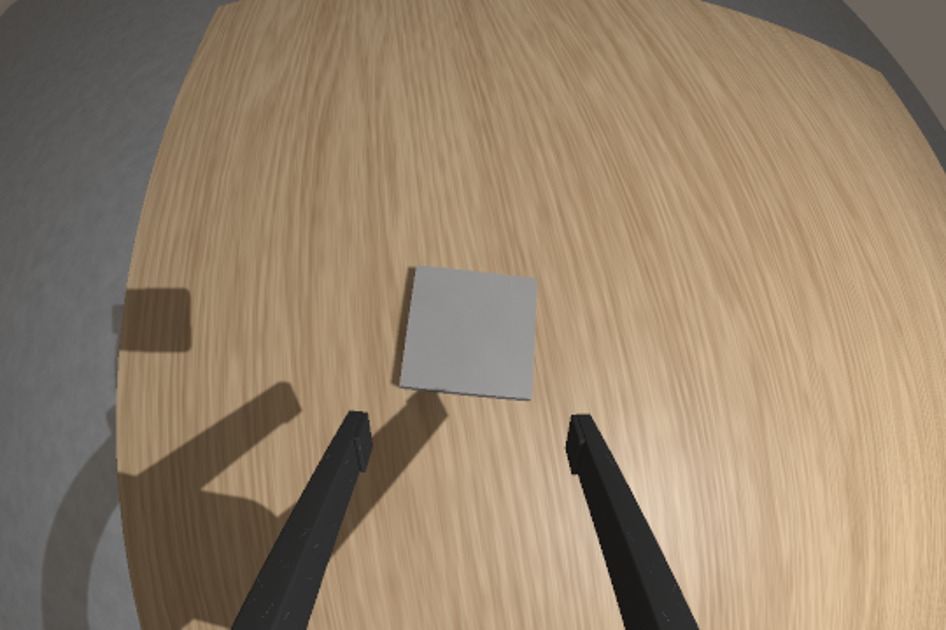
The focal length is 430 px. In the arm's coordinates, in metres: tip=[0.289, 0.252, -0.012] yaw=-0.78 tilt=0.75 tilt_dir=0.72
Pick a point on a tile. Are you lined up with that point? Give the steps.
Tile: pixel (470, 335)
Spot straight below the gripper: (458, 441)
Gap right in the image ≈ 0.005 m
Gap up in the image ≈ 0.056 m
Image right, in the arm's axes = (cos(yaw), sin(yaw)) = (cos(-0.78), sin(-0.78)) = (0.711, -0.703)
Image up, in the arm's axes = (-sin(yaw), cos(yaw)) = (0.703, 0.711)
Move = gap right * image right + gap up * image up = 0.005 * (0.711, -0.703) + 0.056 * (0.703, 0.711) = (0.043, 0.036) m
New position = tip + move = (0.289, 0.252) + (0.043, 0.036) = (0.332, 0.288) m
Distance to move = sqrt(0.043^2 + 0.036^2) = 0.056 m
Lined up (within 0.02 m)? 0.056 >= 0.02, so no
